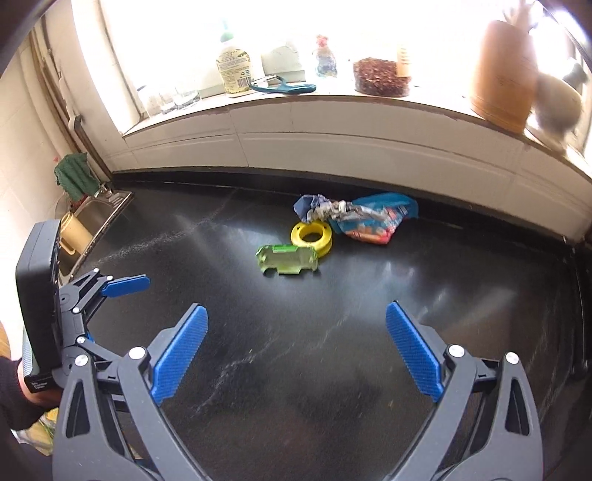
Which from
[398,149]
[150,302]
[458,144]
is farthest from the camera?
[150,302]

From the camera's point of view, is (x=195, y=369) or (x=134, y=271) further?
(x=134, y=271)

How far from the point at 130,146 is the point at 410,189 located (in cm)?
72.1

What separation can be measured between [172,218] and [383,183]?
0.411m

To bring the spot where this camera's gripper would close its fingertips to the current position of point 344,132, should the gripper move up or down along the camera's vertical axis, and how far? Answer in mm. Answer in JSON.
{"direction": "up", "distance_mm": 187}

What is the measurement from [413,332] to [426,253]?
0.766 feet

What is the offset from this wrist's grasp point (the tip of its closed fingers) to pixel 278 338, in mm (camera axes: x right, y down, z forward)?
(-24, 75, 119)

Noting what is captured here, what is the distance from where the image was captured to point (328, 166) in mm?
339

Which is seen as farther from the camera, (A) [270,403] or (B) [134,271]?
(B) [134,271]

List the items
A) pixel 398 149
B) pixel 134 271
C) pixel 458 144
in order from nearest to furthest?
pixel 458 144
pixel 398 149
pixel 134 271

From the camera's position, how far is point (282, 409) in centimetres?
19.6

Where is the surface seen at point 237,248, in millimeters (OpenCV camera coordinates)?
(-93, 9, 342)

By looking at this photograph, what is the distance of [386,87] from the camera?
0.209 metres

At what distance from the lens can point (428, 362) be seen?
67mm

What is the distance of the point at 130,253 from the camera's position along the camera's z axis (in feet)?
1.278

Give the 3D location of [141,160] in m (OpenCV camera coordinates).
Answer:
(-0.469, -0.245, 0.530)

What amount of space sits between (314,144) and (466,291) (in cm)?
29.8

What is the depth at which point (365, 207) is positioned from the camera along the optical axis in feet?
1.012

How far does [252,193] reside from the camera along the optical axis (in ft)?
1.377

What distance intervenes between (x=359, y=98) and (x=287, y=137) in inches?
5.14

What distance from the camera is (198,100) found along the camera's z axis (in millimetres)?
374

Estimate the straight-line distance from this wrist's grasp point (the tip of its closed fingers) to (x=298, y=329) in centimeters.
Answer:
13.9

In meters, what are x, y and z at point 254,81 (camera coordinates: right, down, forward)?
(-0.069, -0.258, 0.292)

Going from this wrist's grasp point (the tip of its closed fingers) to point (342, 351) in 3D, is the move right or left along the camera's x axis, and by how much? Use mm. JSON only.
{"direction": "right", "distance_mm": 48}

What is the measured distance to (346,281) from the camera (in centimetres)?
27.8

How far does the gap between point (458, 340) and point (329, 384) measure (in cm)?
15.9
